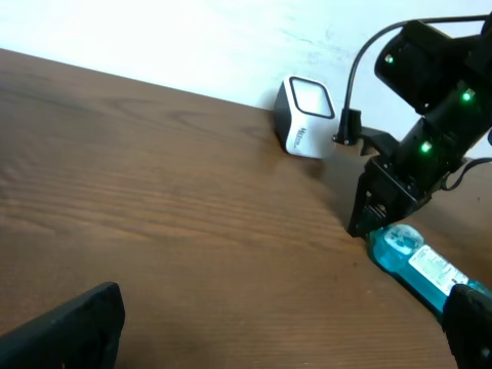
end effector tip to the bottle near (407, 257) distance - 11.6 in
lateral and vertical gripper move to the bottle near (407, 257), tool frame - 5.3 in to the right; 6.0 in down
